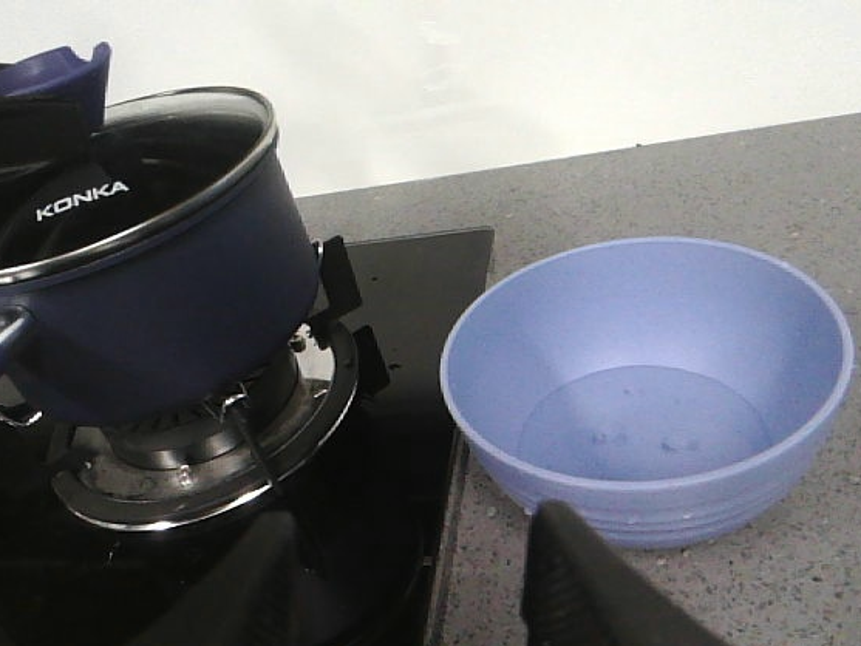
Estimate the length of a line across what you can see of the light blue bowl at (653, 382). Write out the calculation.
Physical span ≈ 14.6 cm
Edge pixels: (463, 314), (818, 447)
Span in the image = √((818 - 463)² + (447 - 314)²) = 379 px
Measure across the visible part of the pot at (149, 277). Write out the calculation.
Physical span ≈ 11.3 cm
Edge pixels: (67, 163), (143, 416)
Span in the image = √((143 - 67)² + (416 - 163)²) = 264 px
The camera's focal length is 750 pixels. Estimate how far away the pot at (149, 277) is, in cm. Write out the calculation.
Distance from the camera = focal length · physical span / span in the image = 750 · 11.3 / 264 = 32.1 cm
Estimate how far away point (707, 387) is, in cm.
34.2
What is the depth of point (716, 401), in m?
0.335
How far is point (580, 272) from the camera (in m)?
0.356
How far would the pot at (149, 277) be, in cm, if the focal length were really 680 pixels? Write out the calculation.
Distance from the camera = focal length · physical span / span in the image = 680 · 11.3 / 264 = 29.1 cm
